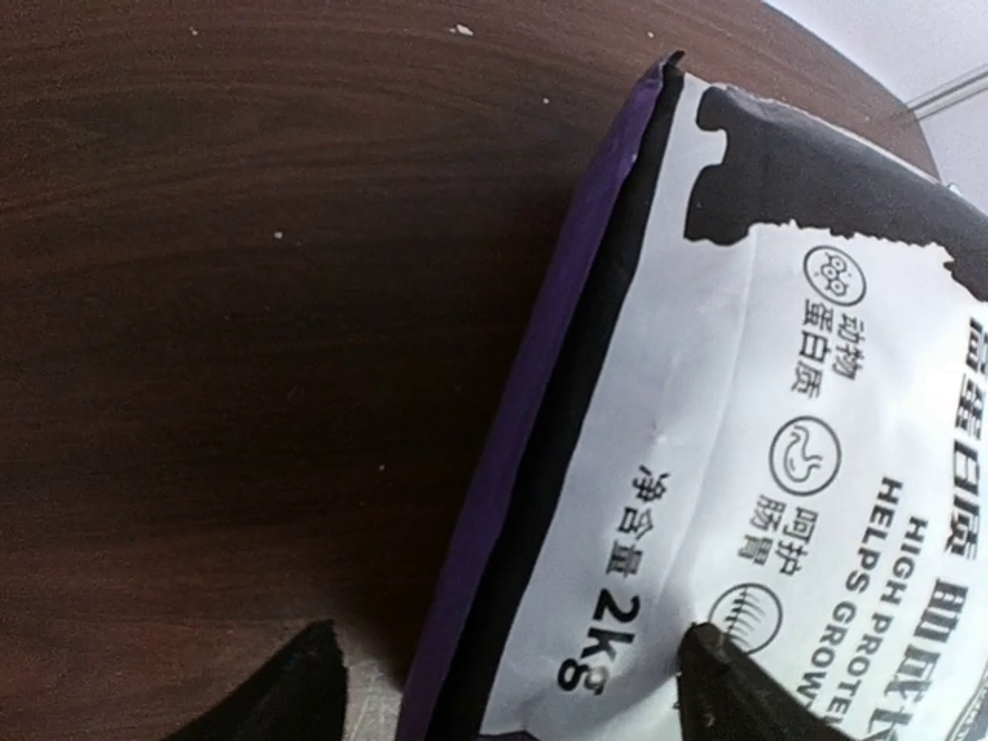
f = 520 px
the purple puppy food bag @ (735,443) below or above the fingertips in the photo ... Above
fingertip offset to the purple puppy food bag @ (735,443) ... Right 45 mm / up 35 mm / forward 22 mm
